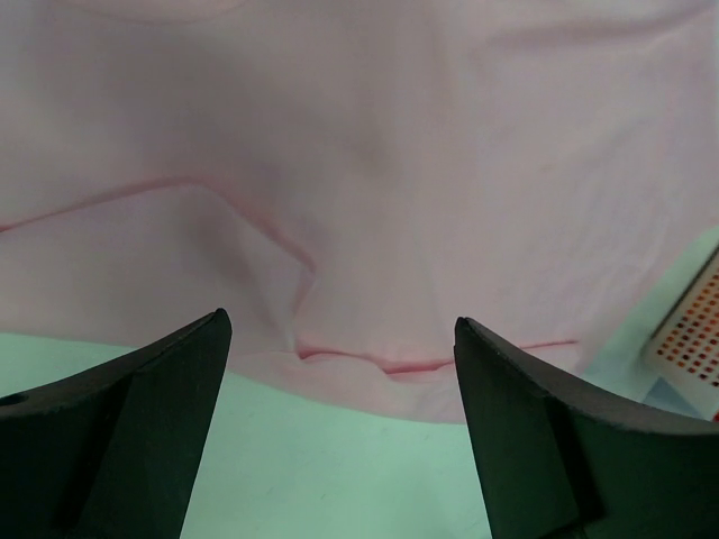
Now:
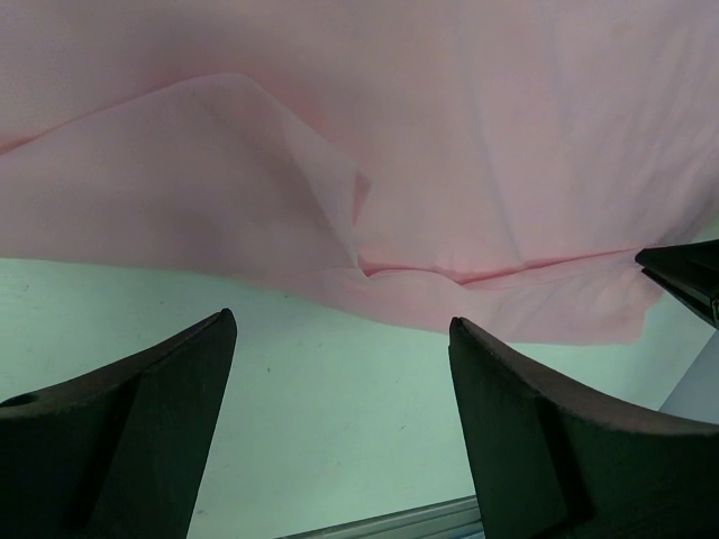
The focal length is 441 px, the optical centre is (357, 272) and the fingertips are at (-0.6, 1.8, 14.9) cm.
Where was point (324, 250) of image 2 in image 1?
[265, 336]
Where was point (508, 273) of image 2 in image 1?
[433, 367]
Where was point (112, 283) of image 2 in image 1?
[66, 352]
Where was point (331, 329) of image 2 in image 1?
[264, 404]
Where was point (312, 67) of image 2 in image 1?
[269, 184]
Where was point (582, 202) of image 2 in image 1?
[508, 303]
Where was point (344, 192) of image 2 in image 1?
[287, 287]
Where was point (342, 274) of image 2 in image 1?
[278, 357]
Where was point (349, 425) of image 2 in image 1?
[273, 490]
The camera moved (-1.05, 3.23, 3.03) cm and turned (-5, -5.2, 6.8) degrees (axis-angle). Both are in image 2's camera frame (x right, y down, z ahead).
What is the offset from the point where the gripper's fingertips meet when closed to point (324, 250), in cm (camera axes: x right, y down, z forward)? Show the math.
Match in image 1: (265, 336)
Lens distortion: small
Without the rotation = (265, 336) rotated by (5, 5.2, -6.8) degrees = (312, 304)
Parallax in y = 304 - 250 = 54 px
Pixels from centre = 304 - 272 = 32 px
Depth = (focal length * move down - pixels from centre * move ahead) / parallax = (441 * 3.23 - 32 * 3.03) / 54 = (1424.43 - 96.96) / 54 = 1327.47 / 54 = 24.6 cm
Right of the camera = (x - centre x) * depth / focal length = (324 - 357) * 24.6 / 441 = -1.8 cm
Down from the camera = (y - centre y) * depth / focal length = (250 - 272) * 24.6 / 441 = -1.2 cm
Offset = (right, down, depth) - fingertips = (-1.8, -1.2, 24.6) - (-0.6, 1.8, 14.9) = (-1.2, -3.0, 9.7) cm
Would the fingertips close on that exact spot? no
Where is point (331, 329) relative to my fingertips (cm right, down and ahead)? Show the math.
Match in image 1: (264, 404)
Lens distortion: small
Without the rotation = (264, 404) rotated by (5, 5.2, -6.8) degrees = (320, 369)
Parallax in y = 369 - 329 = 40 px
Pixels from centre = 369 - 272 = 97 px
Depth = (focal length * move down - pixels from centre * move ahead) / parallax = (441 * 3.23 - 97 * 3.03) / 40 = (1424.43 - 293.91) / 40 = 1130.52 / 40 = 28.3 cm
Right of the camera = (x - centre x) * depth / focal length = (331 - 357) * 28.3 / 441 = -1.7 cm
Down from the camera = (y - centre y) * depth / focal length = (329 - 272) * 28.3 / 441 = 3.7 cm
Offset = (right, down, depth) - fingertips = (-1.7, 3.7, 28.3) - (-0.6, 1.8, 14.9) = (-1.1, 1.9, 13.4) cm
Would the fingertips close on that exact spot? no
